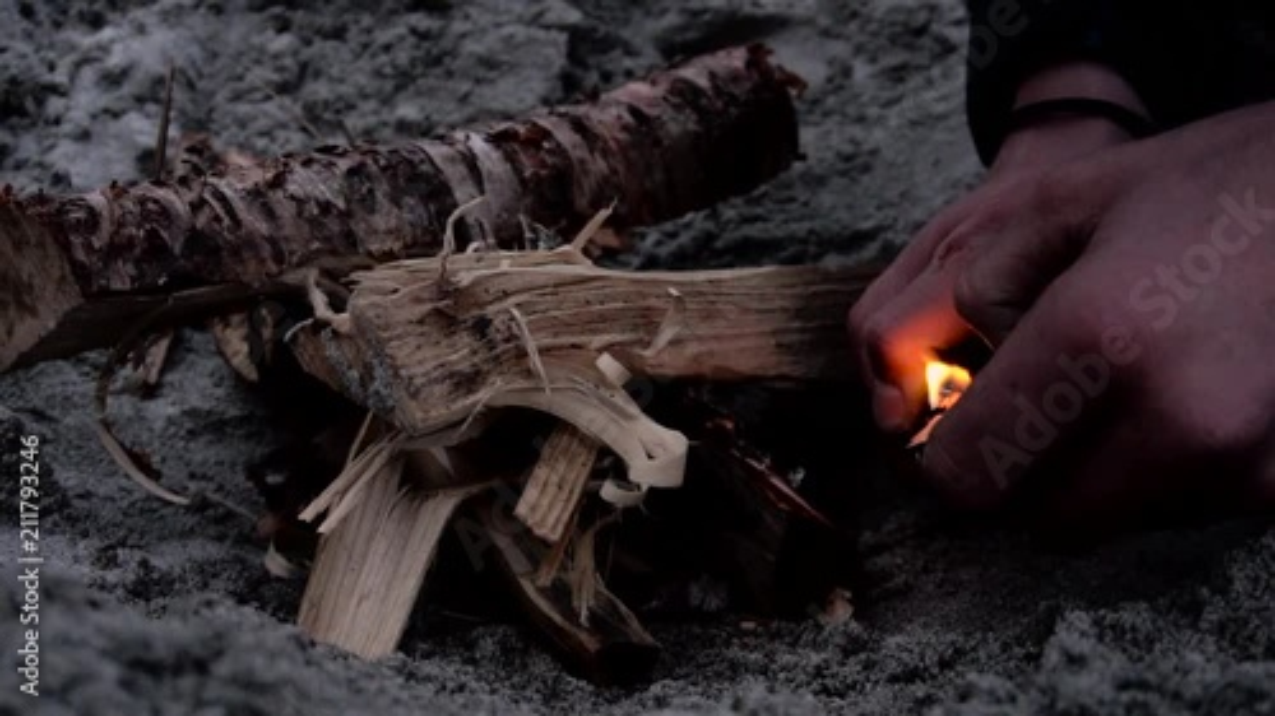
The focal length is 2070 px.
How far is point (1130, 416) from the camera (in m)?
0.731
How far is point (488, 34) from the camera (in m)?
1.164
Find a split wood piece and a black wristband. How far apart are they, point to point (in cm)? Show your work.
Split wood piece: at (564, 337), depth ≈ 82.5 cm
Black wristband: at (1079, 110), depth ≈ 89.4 cm
Gap across the image ≈ 24.1 cm
Depth gap = 89.4 - 82.5 = 6.9 cm
Straight-line distance = √(gap across the image² + depth gap²) = √(24.1² + 6.9²) = 25.1 cm
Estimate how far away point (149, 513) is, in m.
0.872
